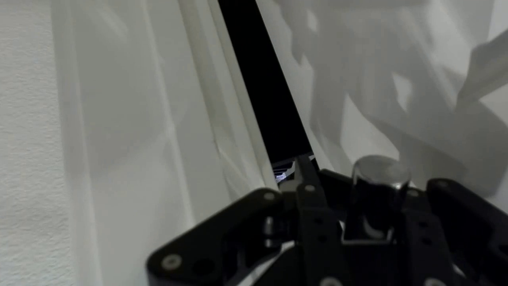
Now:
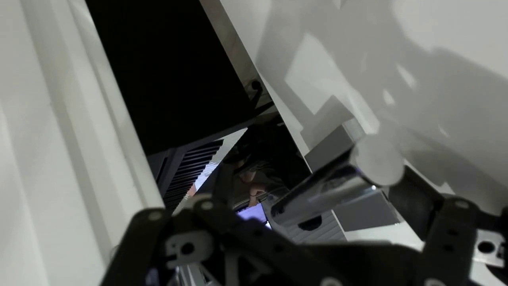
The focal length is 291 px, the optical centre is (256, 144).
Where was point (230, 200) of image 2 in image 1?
on the gripper
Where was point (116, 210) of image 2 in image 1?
hidden
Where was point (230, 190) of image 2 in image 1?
on the gripper
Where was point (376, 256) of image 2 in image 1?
on the gripper
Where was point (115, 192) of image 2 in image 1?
hidden
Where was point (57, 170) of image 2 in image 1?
hidden
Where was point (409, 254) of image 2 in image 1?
on the gripper
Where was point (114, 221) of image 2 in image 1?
hidden
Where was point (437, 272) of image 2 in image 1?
on the gripper
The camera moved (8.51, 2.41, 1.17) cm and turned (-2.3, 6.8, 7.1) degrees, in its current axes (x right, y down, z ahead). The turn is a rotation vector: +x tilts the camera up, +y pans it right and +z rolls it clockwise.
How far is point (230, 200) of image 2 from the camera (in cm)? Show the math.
In image 1: it moves with the camera, so can't triangulate
Depth by eye ≈ 13.0 cm
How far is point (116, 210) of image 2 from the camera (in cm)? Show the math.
In image 1: hidden, so can't triangulate
Depth by eye ≈ 17.6 cm
